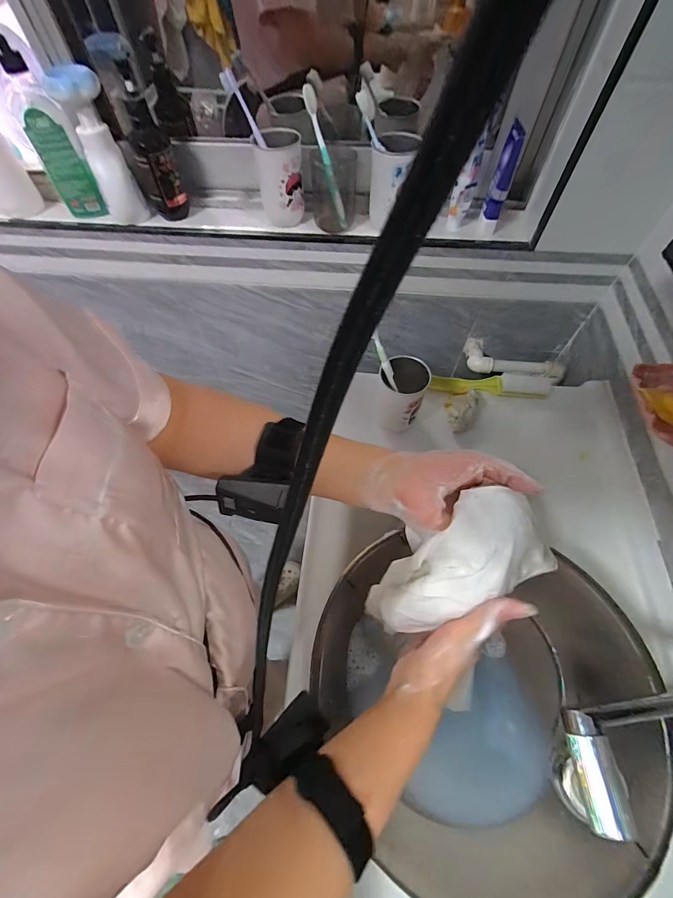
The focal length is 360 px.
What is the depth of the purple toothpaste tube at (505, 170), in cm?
58.3
